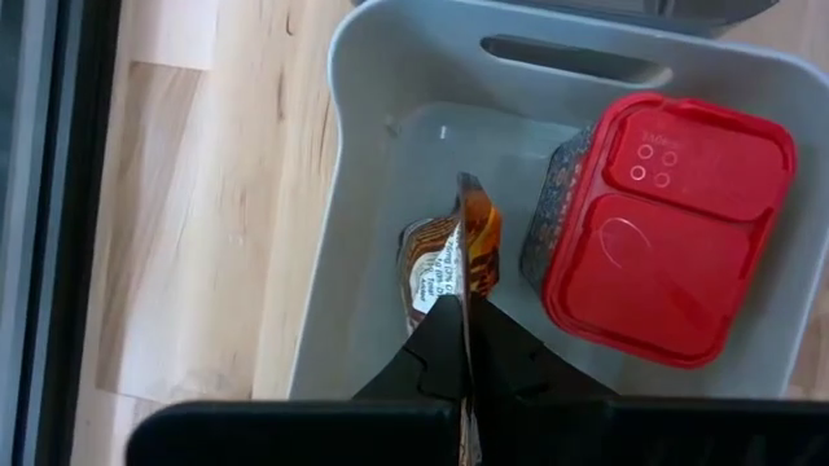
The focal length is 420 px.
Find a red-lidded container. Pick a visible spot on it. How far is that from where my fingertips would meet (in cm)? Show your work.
Where the fingertips would meet: pixel (457, 310), depth ≈ 11.0 cm
Red-lidded container: pixel (661, 220), depth ≈ 10.4 cm
Ahead = object depth − fingertip depth = 10.4 − 11.0 = -0.6 cm
Right of the fingertips ≈ 5.1 cm
Down from the fingertips ≈ -2.3 cm
Straight-line distance = √(ahead² + right² + down²) = √((-0.6)² + 5.1² + (-2.3)²) = 5.6 cm
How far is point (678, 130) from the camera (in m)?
0.103
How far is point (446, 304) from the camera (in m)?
0.096
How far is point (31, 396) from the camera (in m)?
0.206
